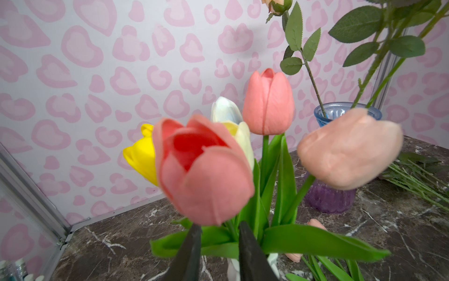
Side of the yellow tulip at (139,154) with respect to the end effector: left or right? Left.
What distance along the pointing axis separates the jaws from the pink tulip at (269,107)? Approx. 3.4cm.
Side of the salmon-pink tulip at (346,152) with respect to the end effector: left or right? Right.
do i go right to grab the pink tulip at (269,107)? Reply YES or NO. YES.
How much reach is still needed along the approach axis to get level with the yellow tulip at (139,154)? Approx. 1.4cm.
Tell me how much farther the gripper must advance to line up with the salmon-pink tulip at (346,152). Approx. 0.7cm.
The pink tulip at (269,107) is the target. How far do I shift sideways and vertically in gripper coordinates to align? Right: 3.1cm, then up: 6.0cm.
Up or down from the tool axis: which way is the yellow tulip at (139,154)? Up.
